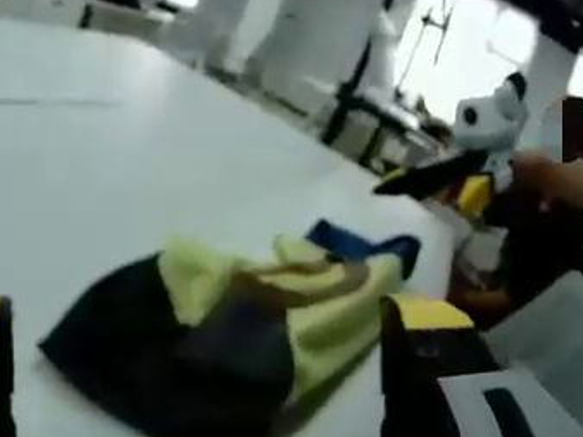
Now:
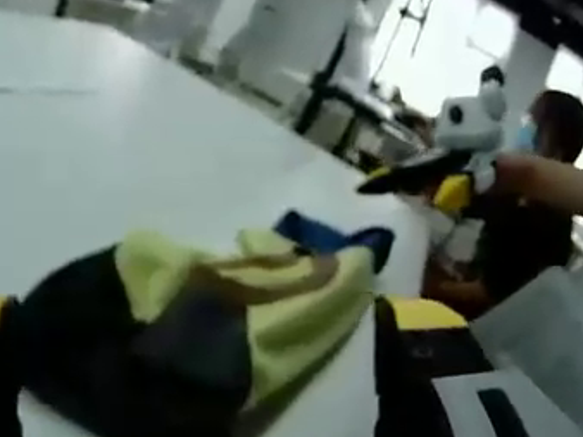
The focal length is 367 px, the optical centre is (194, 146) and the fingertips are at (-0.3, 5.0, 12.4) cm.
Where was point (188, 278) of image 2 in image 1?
[230, 285]
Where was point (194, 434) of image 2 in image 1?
[234, 428]
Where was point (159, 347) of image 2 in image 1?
[203, 349]
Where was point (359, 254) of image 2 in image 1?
[388, 262]
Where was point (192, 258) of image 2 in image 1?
[232, 265]
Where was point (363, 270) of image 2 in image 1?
[392, 276]
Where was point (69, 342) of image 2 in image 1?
[117, 345]
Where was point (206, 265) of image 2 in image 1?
[246, 271]
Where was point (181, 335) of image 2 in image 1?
[224, 338]
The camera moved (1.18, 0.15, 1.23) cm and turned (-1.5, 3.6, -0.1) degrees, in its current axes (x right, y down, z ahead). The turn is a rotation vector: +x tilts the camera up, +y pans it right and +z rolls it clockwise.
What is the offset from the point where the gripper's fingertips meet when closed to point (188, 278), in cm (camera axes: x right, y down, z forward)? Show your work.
In image 1: (230, 285)
Lens distortion: too large to triangulate
Depth by eye ~ 21.8 cm
Right of the camera ~ -0.3 cm
Down from the camera ~ 8.2 cm
From the fingertips = (right, down, depth) - fingertips = (-0.3, 8.2, 21.8) - (-0.3, 5.0, 12.4) = (0.0, 3.2, 9.4) cm
Is that point where the fingertips would close? no
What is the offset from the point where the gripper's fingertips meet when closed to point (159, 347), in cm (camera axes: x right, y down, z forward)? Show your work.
In image 1: (203, 349)
Lens distortion: too large to triangulate
Depth by eye ~ 16.5 cm
Right of the camera ~ -1.7 cm
Down from the camera ~ 10.1 cm
From the fingertips = (right, down, depth) - fingertips = (-1.7, 10.1, 16.5) - (-0.3, 5.0, 12.4) = (-1.4, 5.1, 4.1) cm
Is that point where the fingertips would close? no
